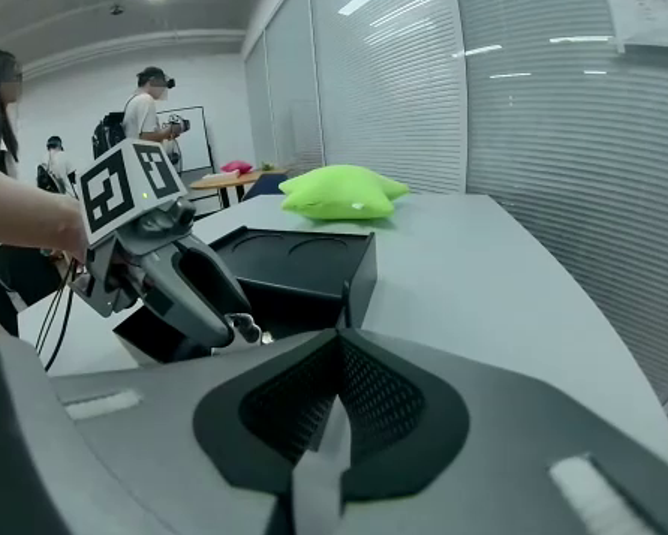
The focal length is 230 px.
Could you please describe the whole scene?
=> A gripper looks out over a pale table in a bright room with blinds behind glass along one side. A black box and a green cushion are on the table, and a second gripper with black-and-white square patterns is held near the box. People are standing in the background near a whiteboard.
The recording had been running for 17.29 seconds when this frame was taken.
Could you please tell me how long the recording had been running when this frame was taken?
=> The recording had been running for 17.29 seconds.
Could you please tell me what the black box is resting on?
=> The black box is on the pale table.
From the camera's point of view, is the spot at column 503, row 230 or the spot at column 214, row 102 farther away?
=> The spot at column 214, row 102 sits farther back.
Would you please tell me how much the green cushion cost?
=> I can't tell from the photo.
